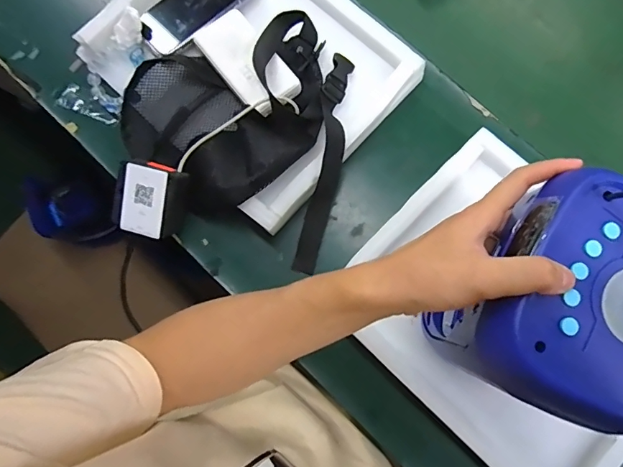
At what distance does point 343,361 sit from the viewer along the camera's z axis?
0.527m

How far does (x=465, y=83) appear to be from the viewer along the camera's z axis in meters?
0.621

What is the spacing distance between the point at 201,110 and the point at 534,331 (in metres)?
0.460

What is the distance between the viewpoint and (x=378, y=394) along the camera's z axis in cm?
52.2

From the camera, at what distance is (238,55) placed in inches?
21.52

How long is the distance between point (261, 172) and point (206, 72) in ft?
0.540

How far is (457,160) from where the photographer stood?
510 millimetres

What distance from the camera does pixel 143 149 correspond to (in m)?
0.564

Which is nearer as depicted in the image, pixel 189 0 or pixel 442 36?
pixel 189 0

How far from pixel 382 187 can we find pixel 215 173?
209 millimetres

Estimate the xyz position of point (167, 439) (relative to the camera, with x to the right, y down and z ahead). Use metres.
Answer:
(-0.118, 0.170, 0.387)

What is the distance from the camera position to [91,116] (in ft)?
1.963

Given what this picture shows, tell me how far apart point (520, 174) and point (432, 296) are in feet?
0.378

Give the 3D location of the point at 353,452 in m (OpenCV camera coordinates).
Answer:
(0.050, 0.257, 0.530)

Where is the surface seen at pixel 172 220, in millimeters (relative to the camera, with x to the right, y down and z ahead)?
(-167, -16, 551)

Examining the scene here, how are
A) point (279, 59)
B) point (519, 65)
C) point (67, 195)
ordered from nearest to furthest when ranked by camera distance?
point (279, 59) → point (519, 65) → point (67, 195)

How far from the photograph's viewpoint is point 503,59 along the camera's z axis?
59.9 centimetres

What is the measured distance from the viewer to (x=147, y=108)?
0.572 meters

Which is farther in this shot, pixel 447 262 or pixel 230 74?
pixel 230 74

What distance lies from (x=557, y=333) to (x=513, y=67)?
0.464 meters

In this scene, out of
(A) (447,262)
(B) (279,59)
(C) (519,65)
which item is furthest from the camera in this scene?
(C) (519,65)

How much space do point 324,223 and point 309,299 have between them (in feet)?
0.756

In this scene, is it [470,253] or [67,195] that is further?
[67,195]
